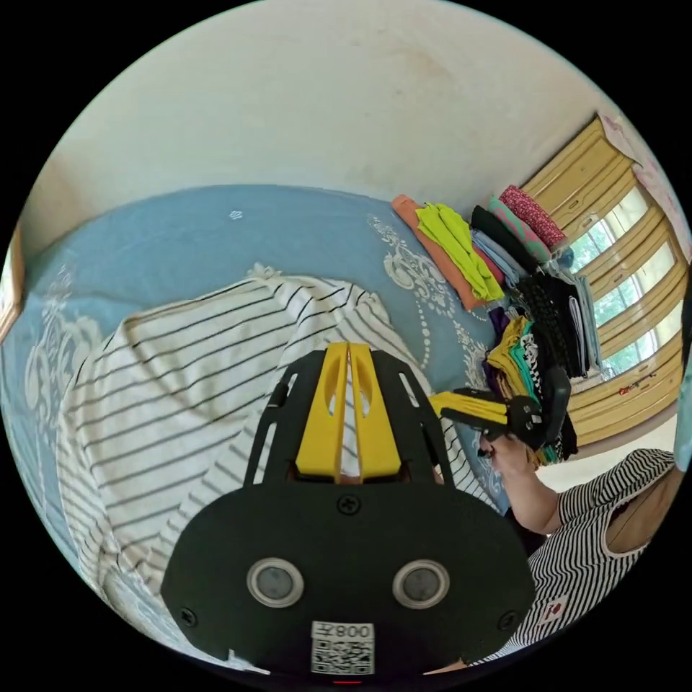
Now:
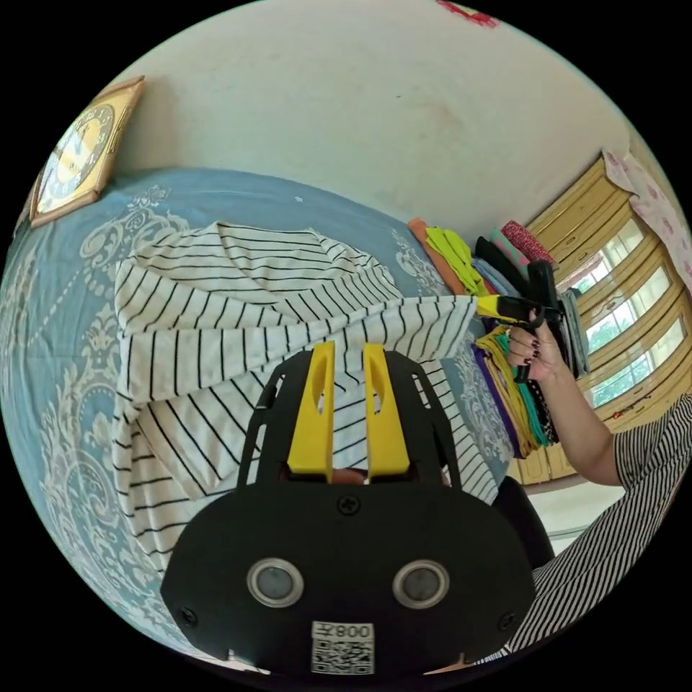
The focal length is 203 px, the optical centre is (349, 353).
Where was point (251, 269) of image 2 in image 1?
[186, 388]
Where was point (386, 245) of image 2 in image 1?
[368, 250]
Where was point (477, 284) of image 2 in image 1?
[486, 281]
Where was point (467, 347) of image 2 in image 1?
[478, 368]
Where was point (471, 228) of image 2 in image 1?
[465, 193]
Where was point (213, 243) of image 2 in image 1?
[128, 362]
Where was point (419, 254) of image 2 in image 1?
[411, 246]
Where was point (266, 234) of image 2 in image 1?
[192, 311]
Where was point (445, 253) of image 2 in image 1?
[443, 243]
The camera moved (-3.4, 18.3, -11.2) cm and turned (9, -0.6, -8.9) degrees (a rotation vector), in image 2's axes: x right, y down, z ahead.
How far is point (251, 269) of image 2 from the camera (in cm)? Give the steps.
Match in image 1: (186, 388)
Lens distortion: too large to triangulate
Depth by eye ≈ 30.1 cm
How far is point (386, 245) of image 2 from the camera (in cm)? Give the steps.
Match in image 1: (368, 250)
Lens distortion: too large to triangulate
Depth by eye ≈ 58.7 cm
